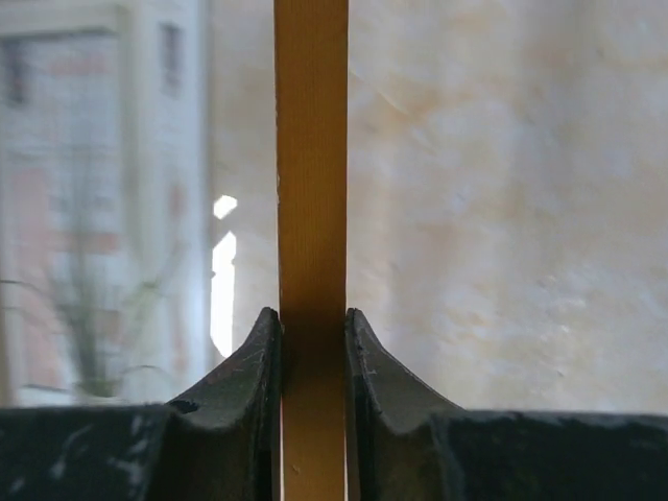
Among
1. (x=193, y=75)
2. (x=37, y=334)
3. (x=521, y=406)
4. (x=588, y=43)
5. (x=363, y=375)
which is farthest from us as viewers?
(x=37, y=334)

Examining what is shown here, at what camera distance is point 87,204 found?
1.047 ft

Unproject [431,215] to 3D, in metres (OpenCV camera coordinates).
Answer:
(0.057, -0.021, 0.266)

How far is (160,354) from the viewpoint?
32.3cm

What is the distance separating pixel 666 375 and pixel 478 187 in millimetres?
145

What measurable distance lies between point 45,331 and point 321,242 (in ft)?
1.04

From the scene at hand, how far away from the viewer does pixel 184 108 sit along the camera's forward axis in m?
0.29

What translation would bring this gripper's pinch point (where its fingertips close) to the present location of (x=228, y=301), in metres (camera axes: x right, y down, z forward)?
(-0.067, 0.013, 0.157)

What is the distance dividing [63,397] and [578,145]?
1.306 feet

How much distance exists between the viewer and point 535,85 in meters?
0.24

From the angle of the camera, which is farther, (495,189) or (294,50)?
(495,189)

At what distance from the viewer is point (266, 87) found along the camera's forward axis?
281mm

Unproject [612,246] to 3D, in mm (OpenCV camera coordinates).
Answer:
(151, -2, 245)

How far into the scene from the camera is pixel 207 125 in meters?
0.29

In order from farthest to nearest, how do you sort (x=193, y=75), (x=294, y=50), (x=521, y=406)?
(x=193, y=75), (x=521, y=406), (x=294, y=50)

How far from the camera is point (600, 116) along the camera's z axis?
238 millimetres

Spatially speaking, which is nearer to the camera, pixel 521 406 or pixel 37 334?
pixel 521 406

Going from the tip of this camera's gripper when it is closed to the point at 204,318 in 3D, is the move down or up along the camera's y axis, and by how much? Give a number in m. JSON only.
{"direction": "down", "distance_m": 0.026}

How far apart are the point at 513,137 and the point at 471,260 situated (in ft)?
0.24

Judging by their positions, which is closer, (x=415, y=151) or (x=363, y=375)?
(x=363, y=375)

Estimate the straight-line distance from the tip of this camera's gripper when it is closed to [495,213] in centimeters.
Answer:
15.1

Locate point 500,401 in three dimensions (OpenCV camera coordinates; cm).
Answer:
(10.0, 9.0, 26.9)

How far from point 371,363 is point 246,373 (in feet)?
0.09

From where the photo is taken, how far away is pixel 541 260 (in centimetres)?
25.4

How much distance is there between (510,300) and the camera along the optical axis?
261mm

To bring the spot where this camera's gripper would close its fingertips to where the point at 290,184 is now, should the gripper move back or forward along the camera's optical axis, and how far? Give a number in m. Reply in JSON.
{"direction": "back", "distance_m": 0.025}

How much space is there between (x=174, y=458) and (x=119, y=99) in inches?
12.61
